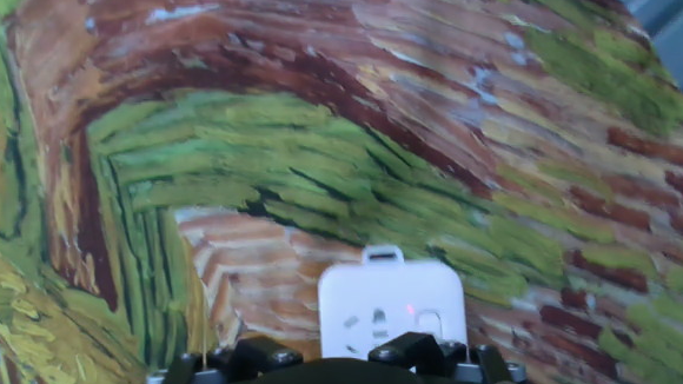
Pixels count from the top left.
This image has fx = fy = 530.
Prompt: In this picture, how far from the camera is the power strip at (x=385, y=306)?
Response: The depth is 27.5 cm.

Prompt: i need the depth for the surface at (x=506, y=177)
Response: Maybe 30.5 cm.

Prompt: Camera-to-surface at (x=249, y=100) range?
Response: I'd estimate 30.4 cm.

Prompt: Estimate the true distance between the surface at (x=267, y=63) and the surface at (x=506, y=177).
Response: I get 15.2 cm.

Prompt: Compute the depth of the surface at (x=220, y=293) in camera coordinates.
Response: Somewhere near 30.0 cm.

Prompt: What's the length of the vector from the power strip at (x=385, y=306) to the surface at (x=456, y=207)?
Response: Roughly 7.2 cm in a straight line.

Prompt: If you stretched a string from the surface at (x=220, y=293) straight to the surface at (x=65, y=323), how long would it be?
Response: approx 8.6 cm

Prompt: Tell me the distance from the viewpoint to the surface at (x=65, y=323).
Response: The surface at (x=65, y=323) sits about 29.6 cm away.

